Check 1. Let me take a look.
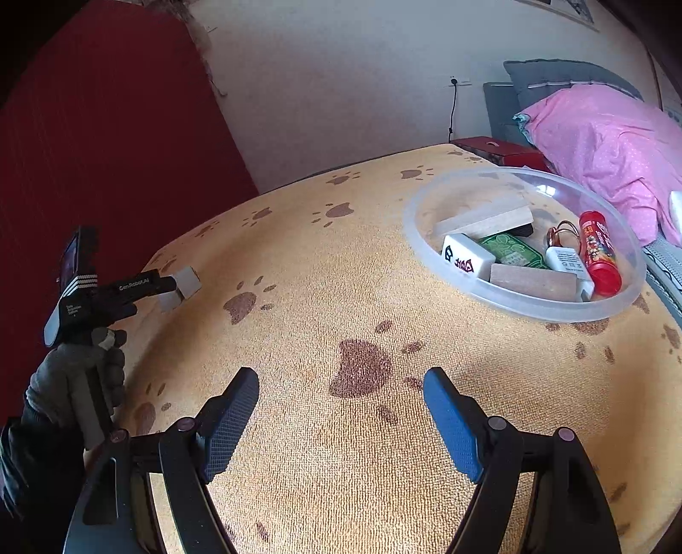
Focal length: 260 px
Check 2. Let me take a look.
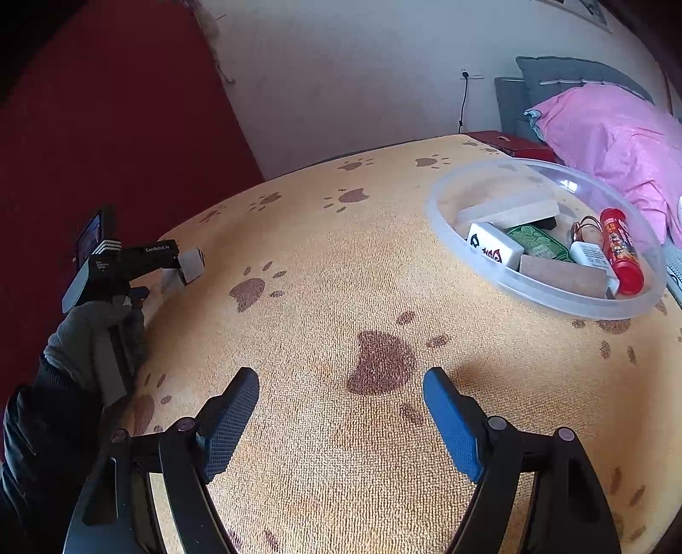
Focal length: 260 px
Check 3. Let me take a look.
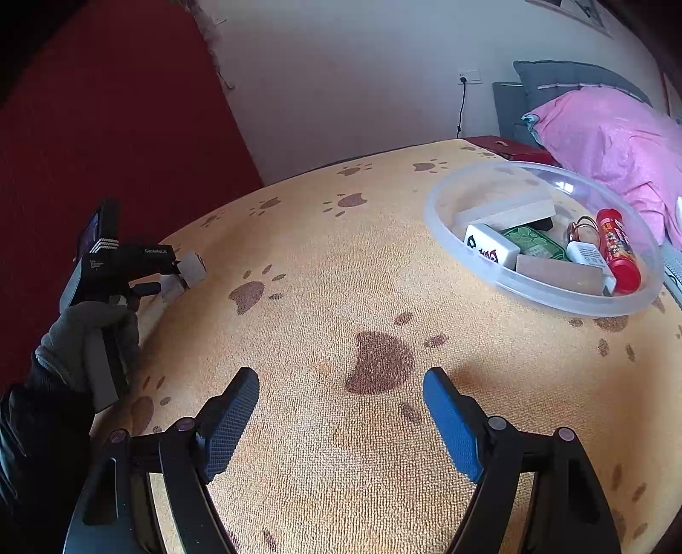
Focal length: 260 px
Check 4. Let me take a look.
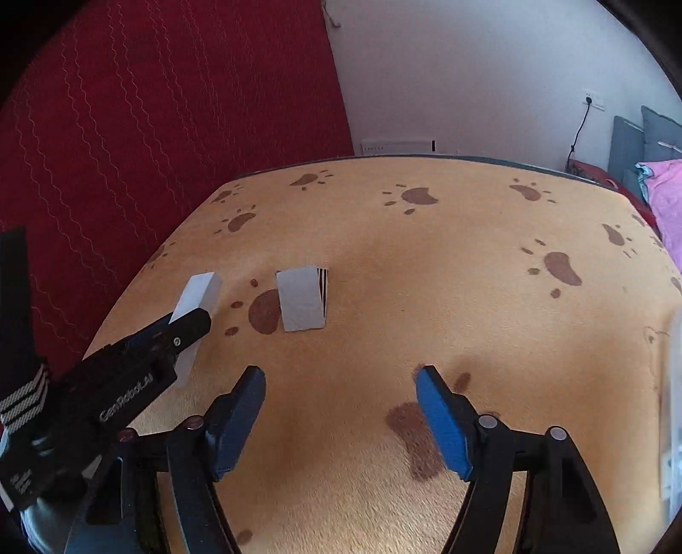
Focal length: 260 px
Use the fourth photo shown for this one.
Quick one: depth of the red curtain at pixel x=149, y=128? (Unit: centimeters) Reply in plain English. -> 27.8 cm, roughly.
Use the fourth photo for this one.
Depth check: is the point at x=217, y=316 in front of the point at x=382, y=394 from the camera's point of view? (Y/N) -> N
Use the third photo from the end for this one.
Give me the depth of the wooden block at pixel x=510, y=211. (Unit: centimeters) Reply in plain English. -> About 15.8 cm.
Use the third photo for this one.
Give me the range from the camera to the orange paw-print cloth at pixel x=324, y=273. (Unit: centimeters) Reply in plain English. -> I'd say 22.4 cm.
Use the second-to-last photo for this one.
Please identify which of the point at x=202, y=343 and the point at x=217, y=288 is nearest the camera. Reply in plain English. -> Should be the point at x=202, y=343.
